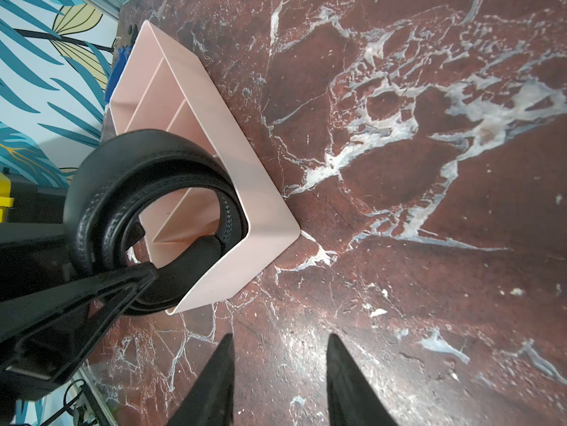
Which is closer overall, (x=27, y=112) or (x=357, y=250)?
(x=357, y=250)

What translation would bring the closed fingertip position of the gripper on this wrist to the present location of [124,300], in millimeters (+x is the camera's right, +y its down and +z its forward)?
(-98, 1, 52)

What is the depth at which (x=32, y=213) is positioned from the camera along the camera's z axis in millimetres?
370

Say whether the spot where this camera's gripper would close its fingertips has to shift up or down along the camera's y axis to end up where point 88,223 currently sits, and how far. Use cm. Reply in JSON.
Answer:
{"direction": "up", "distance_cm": 4.4}

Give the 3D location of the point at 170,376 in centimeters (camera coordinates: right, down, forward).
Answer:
(-14.7, 19.8, 30.9)

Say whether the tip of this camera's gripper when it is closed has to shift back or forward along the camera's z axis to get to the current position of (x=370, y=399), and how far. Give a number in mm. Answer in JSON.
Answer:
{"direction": "back", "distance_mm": 31}

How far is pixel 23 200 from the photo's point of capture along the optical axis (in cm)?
35.8

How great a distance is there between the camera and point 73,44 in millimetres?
520

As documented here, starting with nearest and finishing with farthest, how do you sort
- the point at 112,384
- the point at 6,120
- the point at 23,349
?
the point at 23,349 < the point at 112,384 < the point at 6,120

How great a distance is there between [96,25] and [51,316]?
712 mm

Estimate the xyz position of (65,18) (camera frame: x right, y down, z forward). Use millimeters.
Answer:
(-477, -394, 503)

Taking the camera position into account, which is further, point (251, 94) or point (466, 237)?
point (251, 94)

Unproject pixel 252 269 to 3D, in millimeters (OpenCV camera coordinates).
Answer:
(-28, 48, 216)

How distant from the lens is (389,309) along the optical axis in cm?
17.3

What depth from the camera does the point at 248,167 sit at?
213 mm

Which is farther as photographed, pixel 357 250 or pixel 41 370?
pixel 357 250

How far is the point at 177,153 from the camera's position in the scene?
0.436 ft

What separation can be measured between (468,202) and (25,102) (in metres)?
0.750

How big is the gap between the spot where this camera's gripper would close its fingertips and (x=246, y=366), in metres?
0.176

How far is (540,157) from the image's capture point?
5.34 inches

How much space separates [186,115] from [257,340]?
8.52 inches

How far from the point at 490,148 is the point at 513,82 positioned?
0.037 meters

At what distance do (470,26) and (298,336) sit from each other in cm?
24.6

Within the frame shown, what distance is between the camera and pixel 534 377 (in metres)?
0.132

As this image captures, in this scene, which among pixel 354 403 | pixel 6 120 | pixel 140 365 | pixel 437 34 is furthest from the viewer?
pixel 6 120

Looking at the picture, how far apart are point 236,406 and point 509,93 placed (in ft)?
1.066

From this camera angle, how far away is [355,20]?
202 mm
